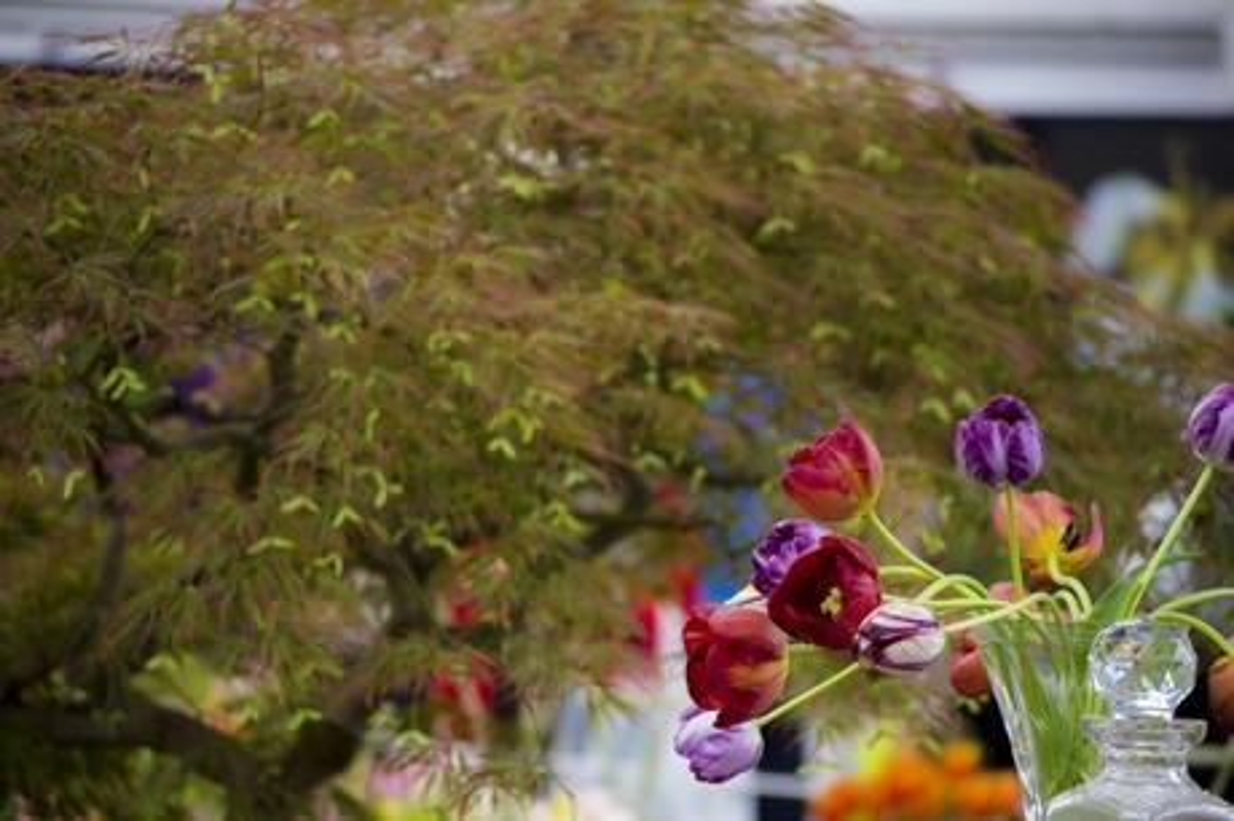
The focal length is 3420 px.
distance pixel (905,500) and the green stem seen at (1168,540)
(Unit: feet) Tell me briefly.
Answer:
Taking depth into account, pixel (905,500) and the green stem seen at (1168,540) are 1.6 ft apart.
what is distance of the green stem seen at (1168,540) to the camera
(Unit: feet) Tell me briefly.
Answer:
The green stem seen at (1168,540) sits 5.2 ft from the camera.
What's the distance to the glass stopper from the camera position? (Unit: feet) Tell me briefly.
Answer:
The distance from the camera to the glass stopper is 4.9 ft.
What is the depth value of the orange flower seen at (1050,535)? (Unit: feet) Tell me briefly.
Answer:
The orange flower seen at (1050,535) is at a depth of 5.5 ft.
